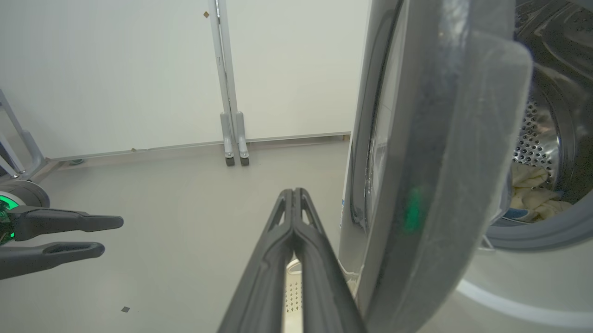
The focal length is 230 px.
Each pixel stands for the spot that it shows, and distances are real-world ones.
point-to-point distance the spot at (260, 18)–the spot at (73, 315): 119.5 cm
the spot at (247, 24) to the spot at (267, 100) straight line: 36.0 cm
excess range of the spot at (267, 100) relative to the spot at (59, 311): 72.2 cm
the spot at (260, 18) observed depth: 101.9 cm
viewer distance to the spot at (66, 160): 108.3 cm
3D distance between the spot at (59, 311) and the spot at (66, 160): 90.0 cm
